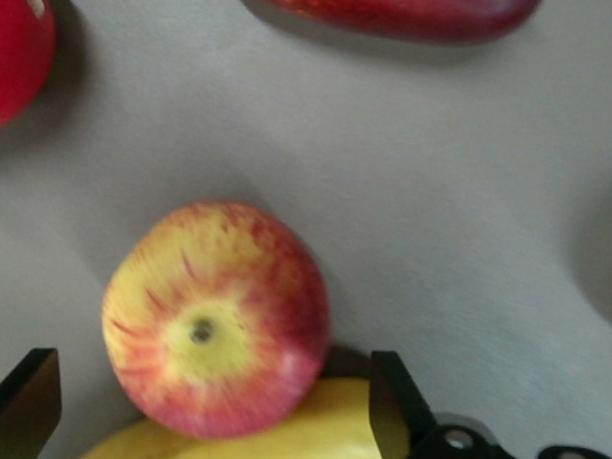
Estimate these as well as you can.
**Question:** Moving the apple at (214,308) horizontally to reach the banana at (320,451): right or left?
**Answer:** right

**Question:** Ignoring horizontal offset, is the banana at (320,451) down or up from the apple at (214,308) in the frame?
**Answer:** down

